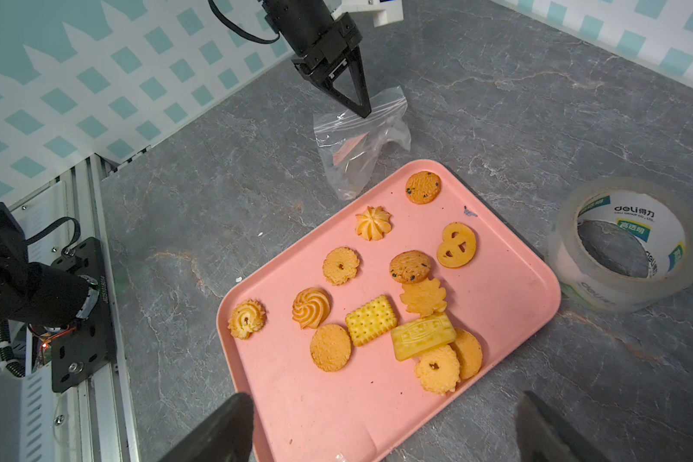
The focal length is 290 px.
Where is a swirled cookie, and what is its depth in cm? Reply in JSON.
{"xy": [311, 304], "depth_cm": 30.2}
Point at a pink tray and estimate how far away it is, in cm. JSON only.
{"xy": [352, 412], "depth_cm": 26.2}
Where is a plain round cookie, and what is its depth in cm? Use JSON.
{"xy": [331, 340], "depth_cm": 28.7}
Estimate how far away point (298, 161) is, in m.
0.419
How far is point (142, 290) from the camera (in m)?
0.376
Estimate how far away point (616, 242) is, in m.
0.280
